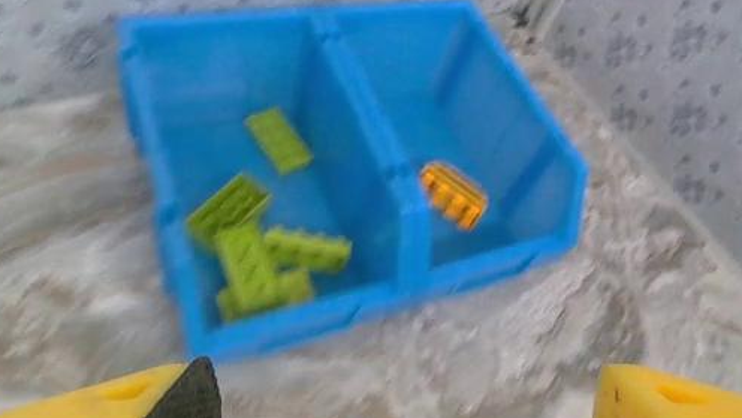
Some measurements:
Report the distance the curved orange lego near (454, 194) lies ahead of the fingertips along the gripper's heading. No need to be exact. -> 38 centimeters
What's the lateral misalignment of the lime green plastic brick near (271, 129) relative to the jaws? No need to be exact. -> left: 11 centimeters
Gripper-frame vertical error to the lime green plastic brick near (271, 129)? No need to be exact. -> down: 11 centimeters
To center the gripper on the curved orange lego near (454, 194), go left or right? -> right
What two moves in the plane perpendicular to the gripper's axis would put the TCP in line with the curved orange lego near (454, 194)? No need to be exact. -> right: 5 centimeters; down: 16 centimeters
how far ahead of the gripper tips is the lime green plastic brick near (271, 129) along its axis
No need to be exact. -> 41 centimeters
